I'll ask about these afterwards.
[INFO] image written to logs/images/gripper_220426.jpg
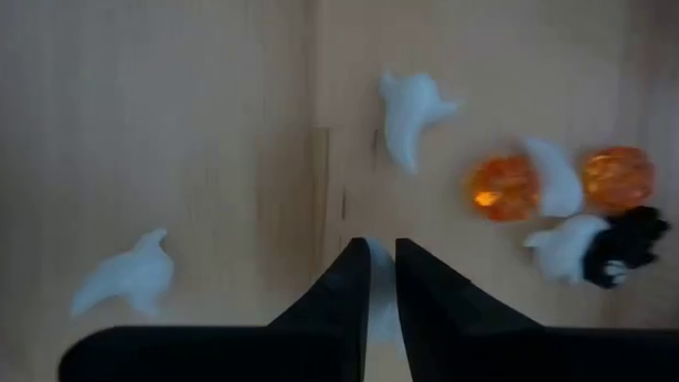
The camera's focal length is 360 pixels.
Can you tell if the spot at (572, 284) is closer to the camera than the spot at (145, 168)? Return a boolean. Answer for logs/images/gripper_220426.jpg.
False
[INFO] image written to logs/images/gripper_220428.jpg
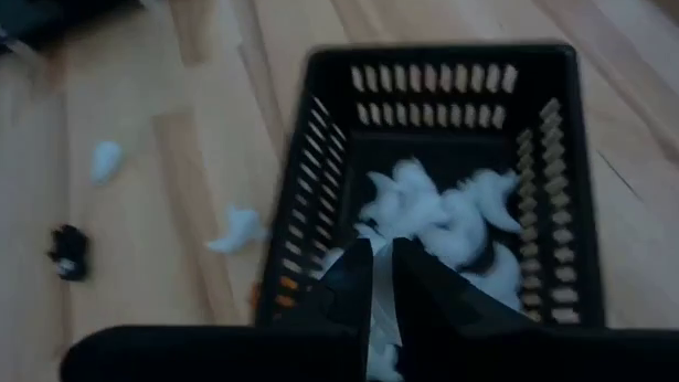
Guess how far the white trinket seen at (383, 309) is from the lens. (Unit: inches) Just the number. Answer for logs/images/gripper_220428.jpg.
6.2
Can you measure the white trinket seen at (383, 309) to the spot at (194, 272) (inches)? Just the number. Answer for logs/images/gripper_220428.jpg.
4.2
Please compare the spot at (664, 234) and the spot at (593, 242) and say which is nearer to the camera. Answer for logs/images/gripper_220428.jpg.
spot at (593, 242)
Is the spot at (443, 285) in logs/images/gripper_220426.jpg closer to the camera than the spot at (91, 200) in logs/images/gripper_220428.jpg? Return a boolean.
True
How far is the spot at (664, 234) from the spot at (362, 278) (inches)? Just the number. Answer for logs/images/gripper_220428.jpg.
6.4
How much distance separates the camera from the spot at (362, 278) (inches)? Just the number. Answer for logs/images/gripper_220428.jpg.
3.1
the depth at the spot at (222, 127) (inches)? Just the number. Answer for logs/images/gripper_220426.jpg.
4.5
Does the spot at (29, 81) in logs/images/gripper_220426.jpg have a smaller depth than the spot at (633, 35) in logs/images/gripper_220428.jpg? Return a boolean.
True
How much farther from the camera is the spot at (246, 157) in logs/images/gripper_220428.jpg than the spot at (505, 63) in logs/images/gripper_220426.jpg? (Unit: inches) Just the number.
3.8
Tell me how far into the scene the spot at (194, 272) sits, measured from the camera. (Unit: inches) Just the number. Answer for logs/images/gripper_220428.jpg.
7.8
